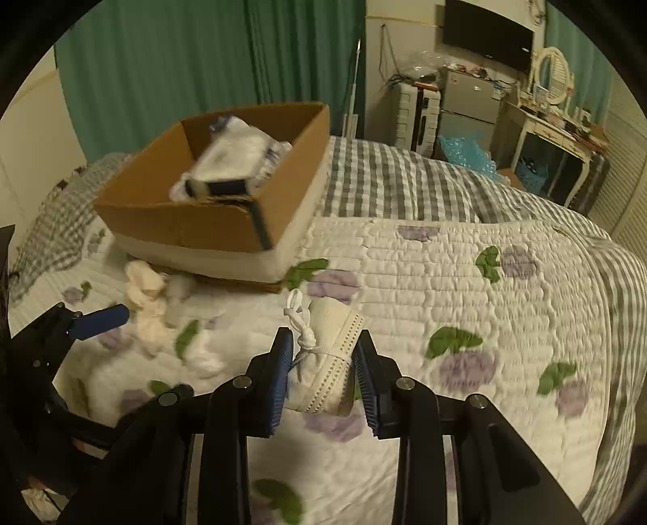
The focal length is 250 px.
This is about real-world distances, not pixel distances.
Distance (the spot at pixel (x=439, y=269), the spot at pixel (x=243, y=318)):
0.18 m
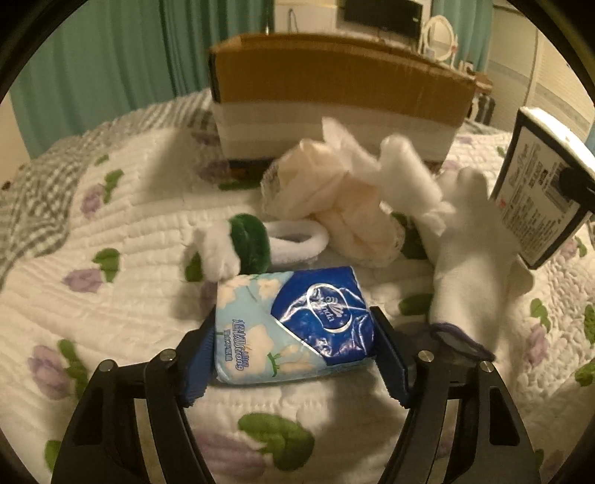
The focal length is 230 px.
Distance (the spot at pixel (x=189, y=172), the spot at pixel (x=214, y=333)):
0.15 m
